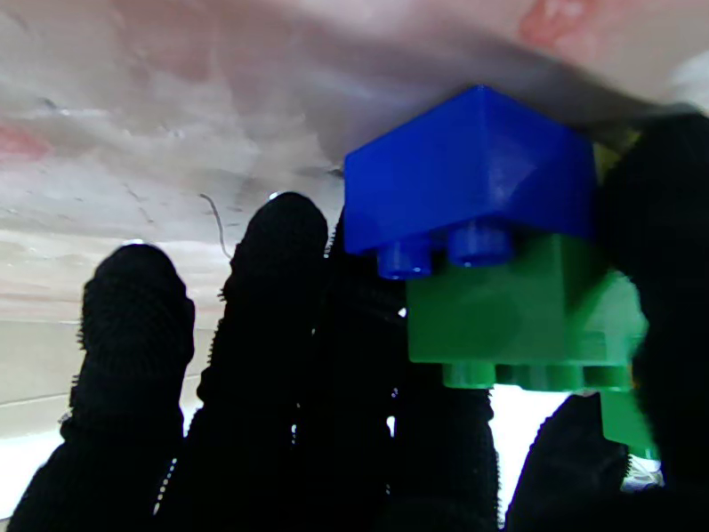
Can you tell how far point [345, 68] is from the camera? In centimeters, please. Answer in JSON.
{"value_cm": 6.7}

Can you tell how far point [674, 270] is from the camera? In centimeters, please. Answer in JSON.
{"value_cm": 6.4}

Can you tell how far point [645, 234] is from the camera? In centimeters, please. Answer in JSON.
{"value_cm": 7.0}

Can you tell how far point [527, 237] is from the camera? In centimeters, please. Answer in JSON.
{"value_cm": 7.5}

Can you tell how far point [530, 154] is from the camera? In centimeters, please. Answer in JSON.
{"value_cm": 7.2}

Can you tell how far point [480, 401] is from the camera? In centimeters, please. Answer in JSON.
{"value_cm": 11.4}

